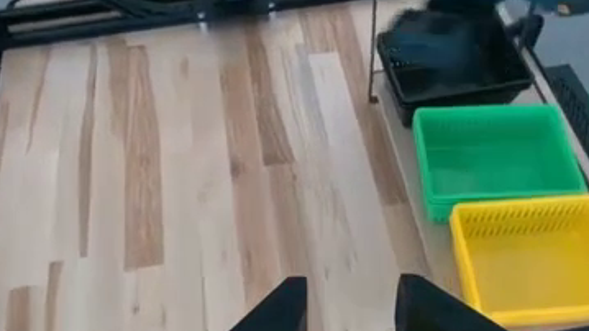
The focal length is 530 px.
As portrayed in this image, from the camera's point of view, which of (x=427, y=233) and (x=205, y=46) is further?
(x=205, y=46)

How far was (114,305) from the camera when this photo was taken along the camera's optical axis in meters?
0.581

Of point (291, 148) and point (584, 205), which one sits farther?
point (291, 148)

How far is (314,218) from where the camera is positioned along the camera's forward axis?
0.636 metres

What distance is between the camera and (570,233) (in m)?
0.537

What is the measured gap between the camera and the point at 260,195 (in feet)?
2.159

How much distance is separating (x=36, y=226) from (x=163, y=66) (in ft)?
0.966

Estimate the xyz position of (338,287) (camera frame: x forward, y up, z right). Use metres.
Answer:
(0.583, -0.136, 0.049)

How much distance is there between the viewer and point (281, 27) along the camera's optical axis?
838 millimetres

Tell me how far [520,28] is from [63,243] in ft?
2.243

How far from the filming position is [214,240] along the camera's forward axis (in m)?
0.624

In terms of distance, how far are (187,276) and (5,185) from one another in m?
0.280

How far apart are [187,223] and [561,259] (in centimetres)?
41.3

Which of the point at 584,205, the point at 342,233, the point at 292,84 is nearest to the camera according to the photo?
the point at 584,205

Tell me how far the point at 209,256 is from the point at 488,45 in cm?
43.9

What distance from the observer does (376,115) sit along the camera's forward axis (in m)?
0.726

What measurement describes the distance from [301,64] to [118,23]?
0.965ft

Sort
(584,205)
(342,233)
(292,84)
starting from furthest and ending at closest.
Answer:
(292,84) → (342,233) → (584,205)

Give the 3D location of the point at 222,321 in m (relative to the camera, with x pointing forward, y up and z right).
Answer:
(0.564, -0.169, -0.078)

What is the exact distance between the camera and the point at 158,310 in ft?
1.885

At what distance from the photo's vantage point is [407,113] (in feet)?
2.034

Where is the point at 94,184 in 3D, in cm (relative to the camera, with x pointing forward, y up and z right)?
(67.8, -2.5, -25.4)

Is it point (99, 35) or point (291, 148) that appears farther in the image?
point (99, 35)
